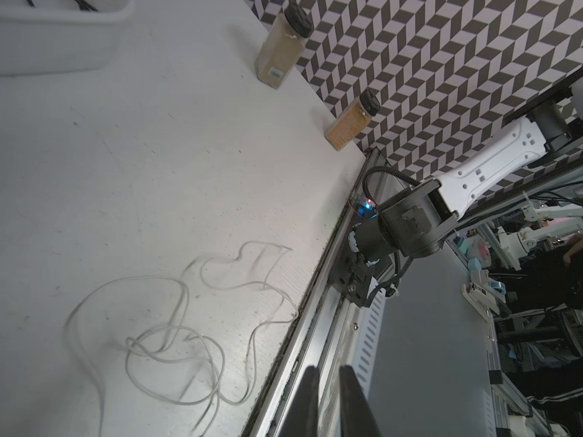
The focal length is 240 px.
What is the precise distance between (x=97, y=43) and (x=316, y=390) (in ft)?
1.056

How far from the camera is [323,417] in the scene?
0.204 feet

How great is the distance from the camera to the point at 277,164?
406 millimetres

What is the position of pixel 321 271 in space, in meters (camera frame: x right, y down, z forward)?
(0.046, 0.073, 0.346)

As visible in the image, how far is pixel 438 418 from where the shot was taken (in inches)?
12.95

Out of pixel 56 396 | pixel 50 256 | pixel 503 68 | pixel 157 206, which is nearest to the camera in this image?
pixel 56 396

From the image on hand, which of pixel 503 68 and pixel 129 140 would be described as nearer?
pixel 129 140

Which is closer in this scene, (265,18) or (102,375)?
(102,375)

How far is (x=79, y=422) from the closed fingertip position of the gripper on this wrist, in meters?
0.185

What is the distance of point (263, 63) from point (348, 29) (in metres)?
0.209

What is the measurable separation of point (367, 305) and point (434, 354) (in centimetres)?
18.4

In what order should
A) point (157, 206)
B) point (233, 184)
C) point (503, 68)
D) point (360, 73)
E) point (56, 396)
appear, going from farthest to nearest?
point (360, 73) > point (503, 68) > point (233, 184) > point (157, 206) > point (56, 396)

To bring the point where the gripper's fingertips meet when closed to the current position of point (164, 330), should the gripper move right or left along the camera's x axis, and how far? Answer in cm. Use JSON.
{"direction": "left", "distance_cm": 12.0}

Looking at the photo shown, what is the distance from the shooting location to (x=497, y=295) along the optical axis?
550 mm

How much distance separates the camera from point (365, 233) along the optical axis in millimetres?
347

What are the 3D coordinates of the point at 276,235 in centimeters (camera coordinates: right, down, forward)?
(-1.8, 2.4, 33.9)

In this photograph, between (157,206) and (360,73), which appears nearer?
(157,206)

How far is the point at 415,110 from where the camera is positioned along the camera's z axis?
0.513m

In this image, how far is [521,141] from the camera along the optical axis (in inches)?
11.57

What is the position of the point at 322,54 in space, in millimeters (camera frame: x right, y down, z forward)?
(71, -322, 539)

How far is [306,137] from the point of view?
0.486 meters

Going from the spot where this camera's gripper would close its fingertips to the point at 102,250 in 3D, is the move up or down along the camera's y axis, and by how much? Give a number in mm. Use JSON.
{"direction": "up", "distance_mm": 31}

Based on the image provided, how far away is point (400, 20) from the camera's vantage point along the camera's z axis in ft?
1.483

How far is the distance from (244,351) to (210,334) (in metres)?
0.038

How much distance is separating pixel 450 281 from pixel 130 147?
0.655 m

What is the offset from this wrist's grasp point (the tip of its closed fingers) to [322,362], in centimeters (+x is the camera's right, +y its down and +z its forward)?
(2.5, 10.4, 19.1)
